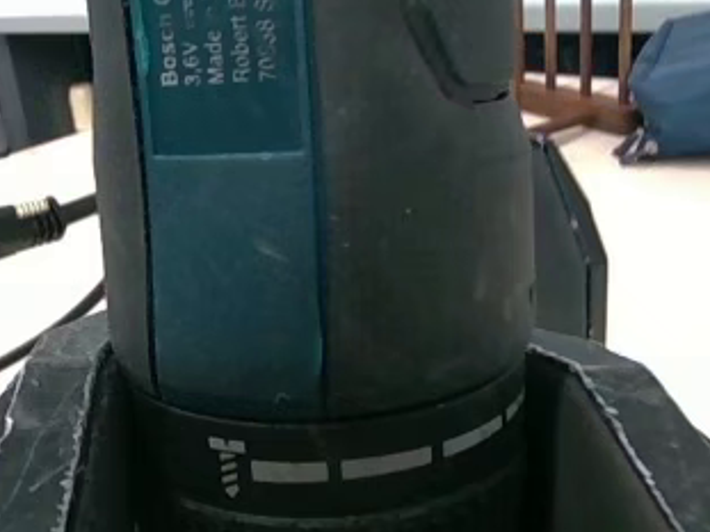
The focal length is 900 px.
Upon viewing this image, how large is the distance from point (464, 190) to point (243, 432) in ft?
0.083

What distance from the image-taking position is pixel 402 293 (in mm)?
67

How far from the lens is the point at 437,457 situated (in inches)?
2.84

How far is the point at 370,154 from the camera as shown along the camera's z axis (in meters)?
0.065

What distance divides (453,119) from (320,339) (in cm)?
1.9

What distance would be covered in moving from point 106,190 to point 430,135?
0.027 m

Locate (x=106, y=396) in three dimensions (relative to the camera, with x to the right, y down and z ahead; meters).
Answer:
(-0.020, 0.011, 0.072)

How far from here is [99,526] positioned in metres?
0.063

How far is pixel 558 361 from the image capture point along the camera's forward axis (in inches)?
3.20

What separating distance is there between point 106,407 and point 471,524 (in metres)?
0.032

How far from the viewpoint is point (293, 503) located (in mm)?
71

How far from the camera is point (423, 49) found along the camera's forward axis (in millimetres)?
65

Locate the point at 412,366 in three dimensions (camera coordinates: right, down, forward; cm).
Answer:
(0.4, 0.8, 6.9)

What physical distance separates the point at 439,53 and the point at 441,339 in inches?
0.84

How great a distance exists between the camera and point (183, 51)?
65 mm

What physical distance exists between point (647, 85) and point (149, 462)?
55.6 centimetres

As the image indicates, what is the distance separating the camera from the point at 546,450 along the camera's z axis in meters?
0.082

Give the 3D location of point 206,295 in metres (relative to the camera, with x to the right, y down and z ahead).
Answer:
(-0.011, 0.002, 0.068)
